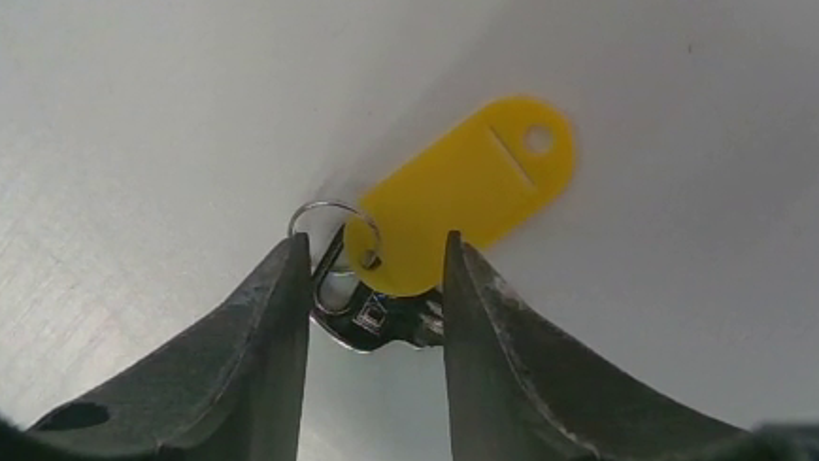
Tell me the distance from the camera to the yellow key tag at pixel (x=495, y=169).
~6.2 inches
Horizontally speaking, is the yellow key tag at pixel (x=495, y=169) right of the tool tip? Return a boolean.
true
